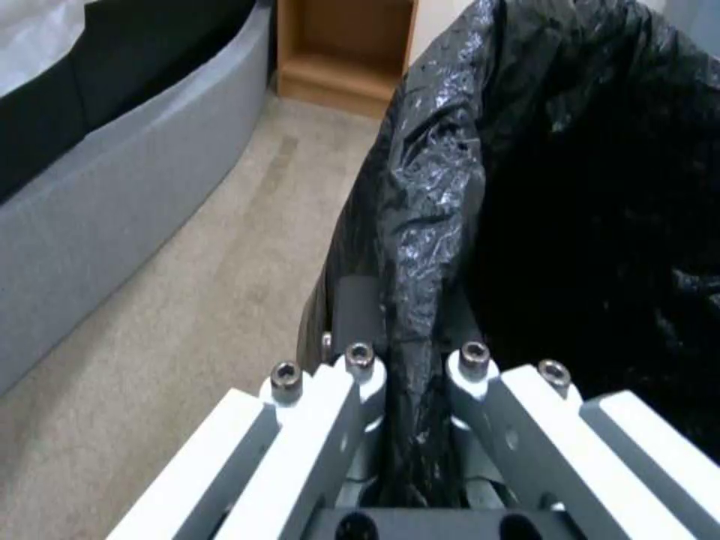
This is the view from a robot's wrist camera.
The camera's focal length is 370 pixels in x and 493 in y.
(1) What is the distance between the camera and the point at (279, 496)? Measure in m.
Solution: 0.056 meters
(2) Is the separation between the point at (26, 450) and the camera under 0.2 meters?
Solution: no
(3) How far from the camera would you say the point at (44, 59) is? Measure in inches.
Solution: 14.7 inches
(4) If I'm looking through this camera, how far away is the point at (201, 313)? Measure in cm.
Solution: 59.8 centimeters
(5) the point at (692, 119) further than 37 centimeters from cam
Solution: no
